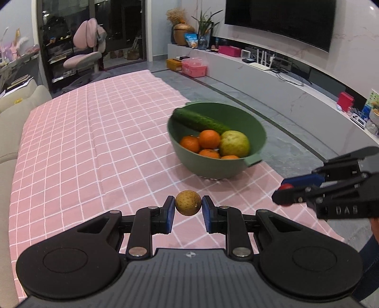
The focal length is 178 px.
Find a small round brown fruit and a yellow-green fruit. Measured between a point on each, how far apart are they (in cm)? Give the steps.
Small round brown fruit: at (188, 202), depth ≈ 13.7 cm
Yellow-green fruit: at (234, 143), depth ≈ 34.3 cm
Gap across the image ≈ 10.7 cm
Depth gap = 34.3 − 13.7 = 20.6 cm
Total distance = √(gap across the image² + depth gap²) = √(10.7² + 20.6²) = 23.2 cm
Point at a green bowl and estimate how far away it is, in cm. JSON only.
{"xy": [257, 128], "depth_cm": 36.1}
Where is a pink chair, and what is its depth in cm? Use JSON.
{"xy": [81, 60], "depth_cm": 142.1}
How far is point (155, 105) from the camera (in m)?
0.561
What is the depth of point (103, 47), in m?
1.631
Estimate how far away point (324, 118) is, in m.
1.071
